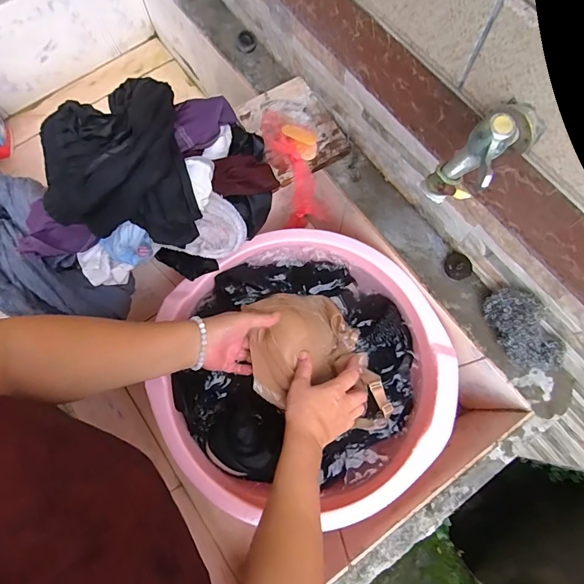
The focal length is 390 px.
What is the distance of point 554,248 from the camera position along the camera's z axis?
0.41 metres

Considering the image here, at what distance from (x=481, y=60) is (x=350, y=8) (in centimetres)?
19.4

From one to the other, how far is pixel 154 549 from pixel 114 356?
19.1 centimetres

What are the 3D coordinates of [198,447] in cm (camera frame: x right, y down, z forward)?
(-12.6, 20.9, 52.6)

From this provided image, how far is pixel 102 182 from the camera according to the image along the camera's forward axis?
0.41m

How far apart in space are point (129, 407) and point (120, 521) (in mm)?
405

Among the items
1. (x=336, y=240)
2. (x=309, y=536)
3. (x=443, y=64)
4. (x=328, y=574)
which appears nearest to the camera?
(x=309, y=536)

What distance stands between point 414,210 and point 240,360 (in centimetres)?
34.6

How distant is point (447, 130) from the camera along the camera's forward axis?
0.45 meters

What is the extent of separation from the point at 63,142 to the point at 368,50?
368mm

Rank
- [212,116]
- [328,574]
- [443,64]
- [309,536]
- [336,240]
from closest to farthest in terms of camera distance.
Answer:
[309,536] → [443,64] → [328,574] → [212,116] → [336,240]

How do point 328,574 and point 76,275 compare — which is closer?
point 328,574

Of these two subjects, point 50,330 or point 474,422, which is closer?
point 50,330

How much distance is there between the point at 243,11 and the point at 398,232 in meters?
0.48

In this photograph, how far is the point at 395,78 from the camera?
465 mm

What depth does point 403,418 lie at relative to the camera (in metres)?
0.55

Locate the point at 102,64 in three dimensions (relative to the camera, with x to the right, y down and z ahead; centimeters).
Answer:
(-44.2, -53.0, 90.8)

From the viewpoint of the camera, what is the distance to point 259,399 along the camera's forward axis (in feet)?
1.83

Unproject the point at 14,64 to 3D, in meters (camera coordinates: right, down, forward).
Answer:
(-0.566, -0.464, 0.797)

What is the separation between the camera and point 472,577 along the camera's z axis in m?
1.19

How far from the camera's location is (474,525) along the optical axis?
1261mm

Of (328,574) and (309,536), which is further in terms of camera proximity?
(328,574)

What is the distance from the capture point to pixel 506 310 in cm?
50.9
